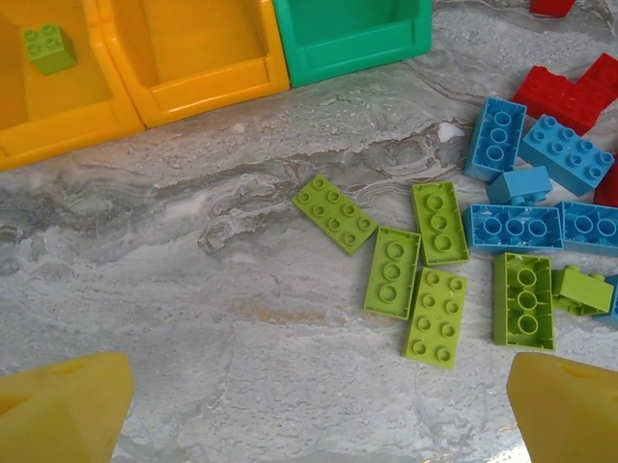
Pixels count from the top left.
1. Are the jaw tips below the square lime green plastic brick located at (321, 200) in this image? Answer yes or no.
yes
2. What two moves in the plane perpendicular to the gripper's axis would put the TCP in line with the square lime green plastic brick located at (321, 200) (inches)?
right 0.1in; down 1.3in
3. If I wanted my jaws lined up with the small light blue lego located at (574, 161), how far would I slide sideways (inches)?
right 7.7in
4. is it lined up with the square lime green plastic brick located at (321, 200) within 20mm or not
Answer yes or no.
no
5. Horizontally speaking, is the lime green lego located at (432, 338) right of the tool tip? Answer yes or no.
yes
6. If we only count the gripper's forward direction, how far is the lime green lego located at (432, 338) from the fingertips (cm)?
13.0cm
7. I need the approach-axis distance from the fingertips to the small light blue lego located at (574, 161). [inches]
8.5in
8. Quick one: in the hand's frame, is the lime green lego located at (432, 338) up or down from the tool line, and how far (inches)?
down 4.0in
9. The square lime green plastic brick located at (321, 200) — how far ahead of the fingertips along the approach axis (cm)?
20.9cm
